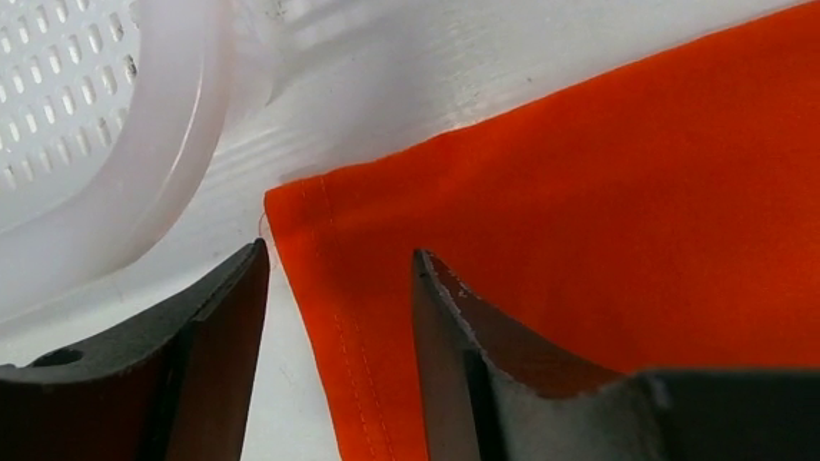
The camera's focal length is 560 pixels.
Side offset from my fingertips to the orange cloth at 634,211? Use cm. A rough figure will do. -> Estimate: 8 centimeters right.
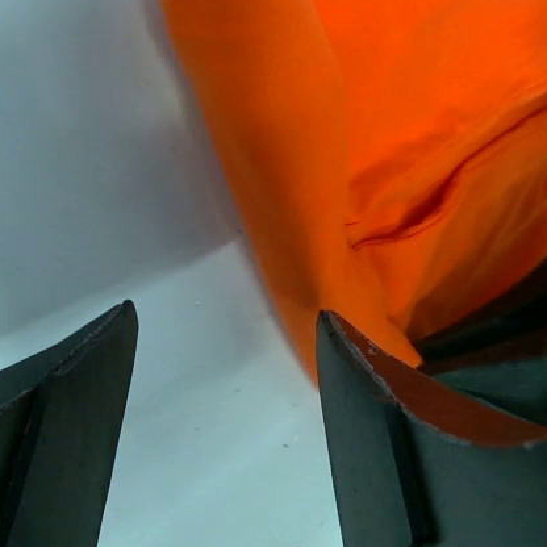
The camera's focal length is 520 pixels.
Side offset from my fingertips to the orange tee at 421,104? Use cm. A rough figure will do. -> Estimate: 7 centimeters right.
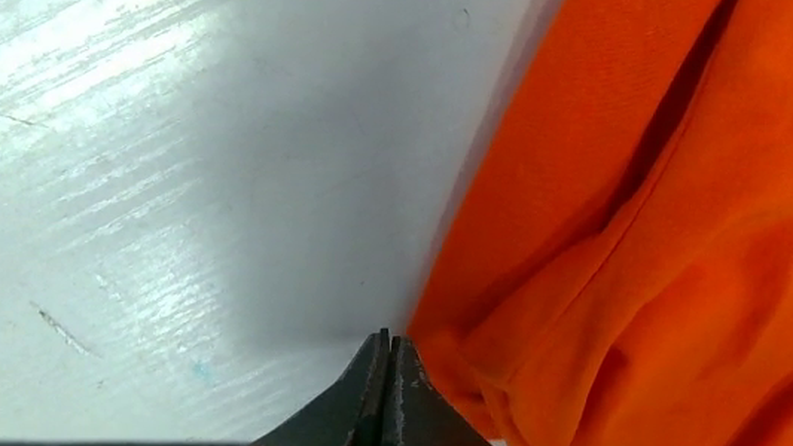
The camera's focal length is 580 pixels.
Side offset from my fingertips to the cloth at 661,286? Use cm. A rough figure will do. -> Estimate: 6 centimeters right.
